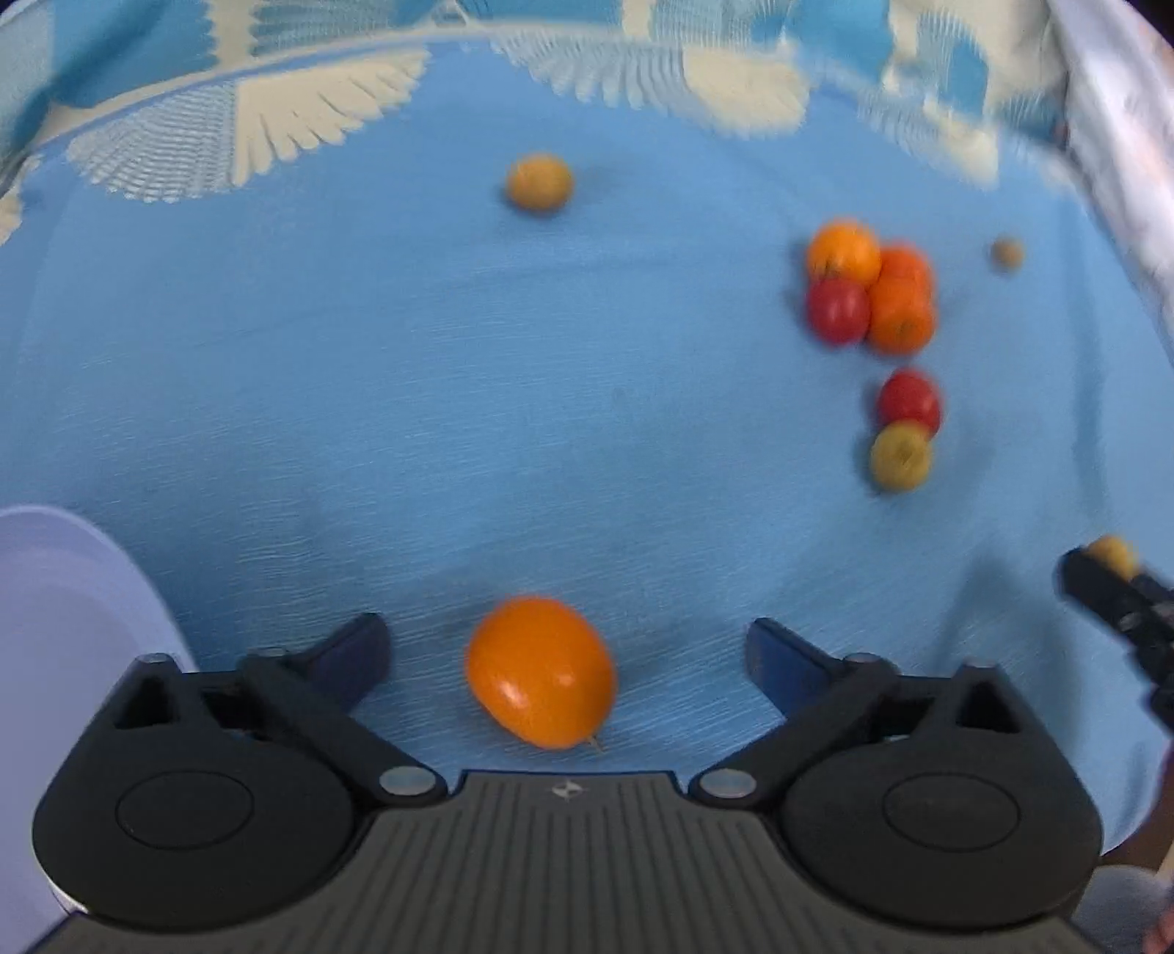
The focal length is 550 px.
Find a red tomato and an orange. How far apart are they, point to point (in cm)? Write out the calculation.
Red tomato: at (837, 310), depth ≈ 20.1 cm
Orange: at (540, 667), depth ≈ 11.8 cm
Gap across the image ≈ 16.5 cm
Depth gap = 20.1 - 11.8 = 8.3 cm
Total distance = sqrt(gap across the image^2 + depth gap^2) = sqrt(16.5^2 + 8.3^2) = 18.5 cm
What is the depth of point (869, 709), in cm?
7.5
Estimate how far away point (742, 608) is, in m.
0.16
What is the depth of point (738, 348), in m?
0.20
